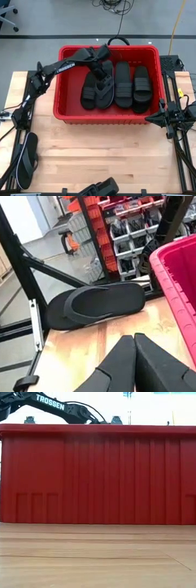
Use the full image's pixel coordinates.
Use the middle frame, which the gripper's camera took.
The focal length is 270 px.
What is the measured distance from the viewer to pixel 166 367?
0.241ft

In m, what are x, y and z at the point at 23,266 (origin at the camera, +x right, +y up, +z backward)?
(-0.206, 0.075, -0.748)

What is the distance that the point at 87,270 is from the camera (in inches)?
131.93

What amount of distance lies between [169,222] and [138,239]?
1.796 meters

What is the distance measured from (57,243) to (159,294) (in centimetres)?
485.0

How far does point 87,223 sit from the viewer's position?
2.712 meters

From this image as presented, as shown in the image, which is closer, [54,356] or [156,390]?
[156,390]

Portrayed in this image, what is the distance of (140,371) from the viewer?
0.282 feet

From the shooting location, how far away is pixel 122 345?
0.301 feet

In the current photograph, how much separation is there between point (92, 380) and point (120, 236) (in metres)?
2.407

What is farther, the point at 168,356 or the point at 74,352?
the point at 74,352

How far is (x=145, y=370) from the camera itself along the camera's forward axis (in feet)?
0.267

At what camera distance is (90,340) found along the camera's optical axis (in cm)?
69.7

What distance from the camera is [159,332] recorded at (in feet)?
2.042

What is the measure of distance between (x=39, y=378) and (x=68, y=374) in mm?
75

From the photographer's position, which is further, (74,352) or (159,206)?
(159,206)

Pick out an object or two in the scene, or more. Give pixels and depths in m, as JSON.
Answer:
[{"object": "loose flip-flop", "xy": [97, 304], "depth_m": 0.742}]

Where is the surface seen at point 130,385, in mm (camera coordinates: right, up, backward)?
(8, -22, -64)
